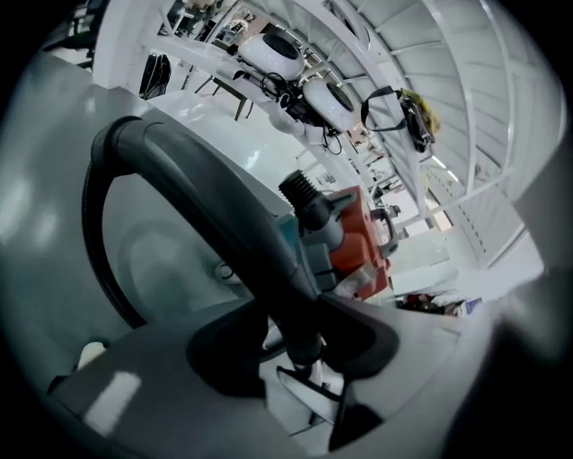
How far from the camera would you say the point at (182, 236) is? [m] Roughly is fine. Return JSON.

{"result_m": 0.37}

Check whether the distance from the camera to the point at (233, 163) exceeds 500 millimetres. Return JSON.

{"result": true}

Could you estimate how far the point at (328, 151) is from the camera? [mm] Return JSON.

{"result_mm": 608}

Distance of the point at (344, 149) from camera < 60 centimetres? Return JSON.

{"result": false}

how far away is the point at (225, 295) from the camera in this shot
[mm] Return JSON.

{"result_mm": 406}

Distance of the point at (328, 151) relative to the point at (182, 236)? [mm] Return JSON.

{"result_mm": 721}

